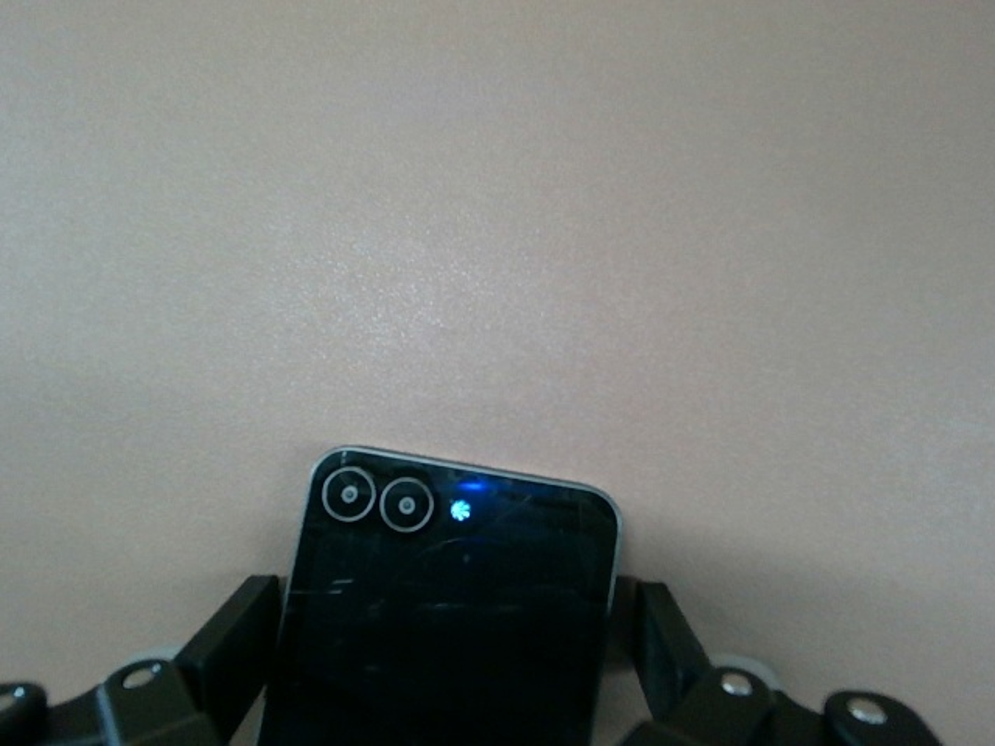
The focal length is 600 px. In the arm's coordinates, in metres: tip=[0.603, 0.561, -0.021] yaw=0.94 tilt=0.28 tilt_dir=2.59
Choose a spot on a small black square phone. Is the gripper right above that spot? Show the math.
Small black square phone: at (451, 586)
Spot straight below the gripper: (461, 594)
Offset right in the image ≈ 0.000 m
Offset up in the image ≈ 0.009 m
Image right, in the arm's axes = (cos(yaw), sin(yaw)) = (cos(0.94), sin(0.94)) = (0.590, 0.808)
Image up, in the arm's axes = (-sin(yaw), cos(yaw)) = (-0.808, 0.590)
Move = offset right · image right + offset up · image up = 0.000 · (0.590, 0.808) + 0.009 · (-0.808, 0.590) = (-0.007, 0.005) m
New position = tip + move = (0.603, 0.561) + (-0.007, 0.005) = (0.596, 0.566) m
Distance to move = √((-0.007)² + 0.005²) = 0.009 m
Lined up (within 0.02 m)? 0.009 < 0.02, so yes
